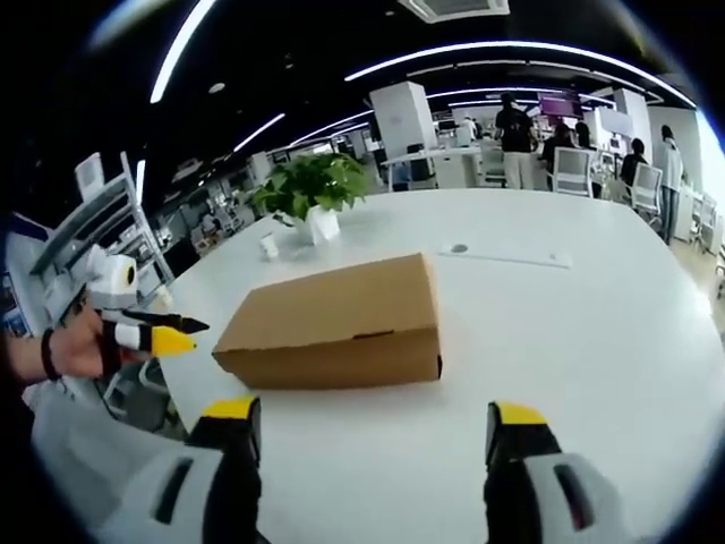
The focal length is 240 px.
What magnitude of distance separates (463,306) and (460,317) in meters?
0.03

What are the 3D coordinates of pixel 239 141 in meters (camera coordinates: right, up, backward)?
(-3.246, 3.663, -4.255)

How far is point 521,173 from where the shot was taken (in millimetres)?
2066

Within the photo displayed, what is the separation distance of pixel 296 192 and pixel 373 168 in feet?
16.56

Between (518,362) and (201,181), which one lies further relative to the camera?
(201,181)

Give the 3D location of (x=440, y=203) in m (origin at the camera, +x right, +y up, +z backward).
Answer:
(0.246, 0.327, -0.815)

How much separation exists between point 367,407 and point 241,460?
22.0cm

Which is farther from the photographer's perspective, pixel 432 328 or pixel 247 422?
pixel 432 328

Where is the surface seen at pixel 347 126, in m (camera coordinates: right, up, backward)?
(-0.666, 4.206, -4.974)

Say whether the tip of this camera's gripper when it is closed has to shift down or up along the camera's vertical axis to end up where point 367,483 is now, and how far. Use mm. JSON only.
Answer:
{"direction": "down", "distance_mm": 132}

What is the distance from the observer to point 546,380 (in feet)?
0.69

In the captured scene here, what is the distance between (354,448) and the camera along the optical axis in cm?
21.6

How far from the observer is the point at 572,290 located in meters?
0.30

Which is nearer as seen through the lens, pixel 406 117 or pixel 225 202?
pixel 406 117

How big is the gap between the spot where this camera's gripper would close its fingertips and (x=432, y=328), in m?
0.10

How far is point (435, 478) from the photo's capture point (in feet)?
0.55

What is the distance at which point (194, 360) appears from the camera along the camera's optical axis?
0.41 m

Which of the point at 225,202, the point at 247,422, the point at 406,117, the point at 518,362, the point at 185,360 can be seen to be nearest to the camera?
the point at 247,422

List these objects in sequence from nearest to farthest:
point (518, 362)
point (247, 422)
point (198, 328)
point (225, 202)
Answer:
point (247, 422), point (518, 362), point (198, 328), point (225, 202)

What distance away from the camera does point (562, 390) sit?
190 mm

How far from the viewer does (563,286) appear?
0.32 m

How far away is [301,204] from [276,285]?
301mm

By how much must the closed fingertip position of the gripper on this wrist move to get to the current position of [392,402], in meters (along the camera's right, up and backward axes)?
(0.011, -0.072, -0.126)

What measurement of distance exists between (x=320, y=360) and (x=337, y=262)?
38.3cm

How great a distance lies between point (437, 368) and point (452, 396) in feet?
0.12

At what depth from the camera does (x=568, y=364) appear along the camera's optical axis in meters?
0.21

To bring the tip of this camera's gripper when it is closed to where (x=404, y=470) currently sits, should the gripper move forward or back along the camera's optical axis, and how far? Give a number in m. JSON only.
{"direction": "forward", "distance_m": 0.055}
